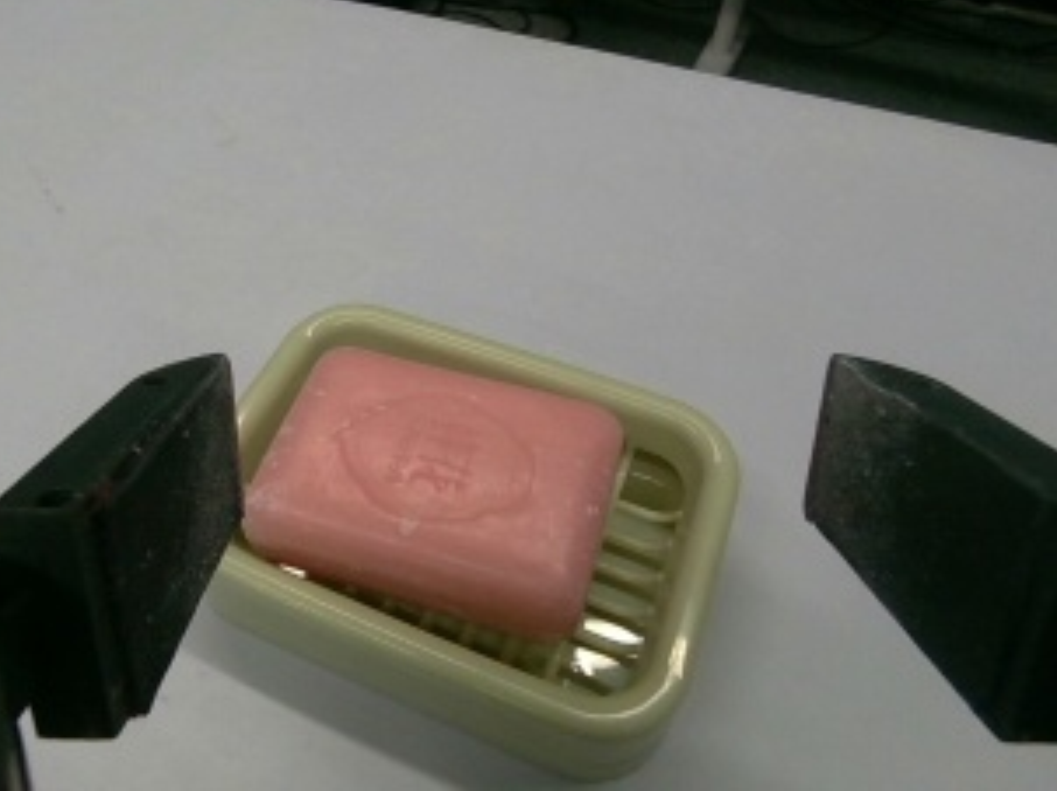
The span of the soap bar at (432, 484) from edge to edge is 52 mm.
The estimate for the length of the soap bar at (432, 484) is 74 mm.
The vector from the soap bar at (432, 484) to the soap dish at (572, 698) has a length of 51 mm.
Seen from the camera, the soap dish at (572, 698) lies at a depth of 149 mm.
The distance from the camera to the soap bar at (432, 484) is 164 mm.
